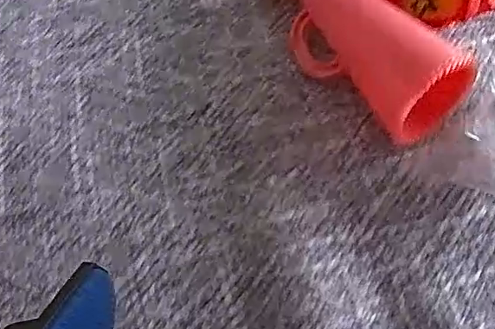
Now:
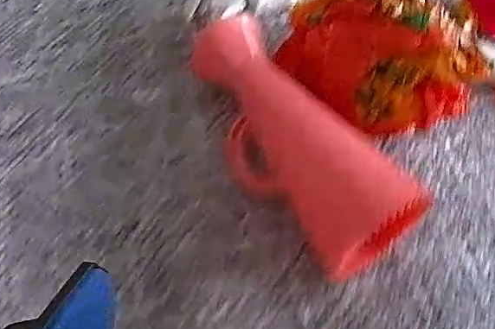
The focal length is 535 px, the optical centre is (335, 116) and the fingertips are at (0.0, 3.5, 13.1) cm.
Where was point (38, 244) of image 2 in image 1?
[111, 133]
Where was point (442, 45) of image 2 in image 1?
out of view
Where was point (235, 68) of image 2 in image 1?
out of view
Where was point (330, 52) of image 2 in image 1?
out of view
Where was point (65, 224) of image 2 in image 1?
[138, 113]
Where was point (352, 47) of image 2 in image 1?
out of view
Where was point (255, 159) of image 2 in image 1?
[317, 47]
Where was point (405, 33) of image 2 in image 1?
out of view
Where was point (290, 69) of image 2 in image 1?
out of view
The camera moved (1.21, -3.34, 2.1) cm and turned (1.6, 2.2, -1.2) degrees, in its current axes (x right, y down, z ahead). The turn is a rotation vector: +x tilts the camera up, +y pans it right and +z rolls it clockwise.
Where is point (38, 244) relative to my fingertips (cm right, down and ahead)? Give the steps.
Same point in image 1: (111, 133)
Lens distortion: too large to triangulate
Depth by eye ≈ 15.0 cm
Right of the camera ≈ -9.6 cm
Down from the camera ≈ 4.2 cm
From the fingertips = (right, down, depth) - fingertips = (-9.6, 4.2, 15.0) - (0.0, 3.5, 13.1) = (-9.6, 0.7, 1.9) cm
Would the fingertips close on that exact spot? no
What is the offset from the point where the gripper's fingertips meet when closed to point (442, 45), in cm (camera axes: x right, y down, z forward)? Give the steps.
Same point in image 1: out of view, so can't triangulate
Depth by eye ≈ 16.3 cm
Right of the camera = (x - centre x) · depth / focal length = (442 - 335) · 16.3 / 535 = 3.3 cm
Down from the camera = (y - centre y) · depth / focal length = (45 - 116) · 16.3 / 535 = -2.2 cm
From the fingertips = (right, down, depth) - fingertips = (3.3, -2.2, 16.3) - (0.0, 3.5, 13.1) = (3.3, -5.7, 3.2) cm
Would the fingertips close on that exact spot? no
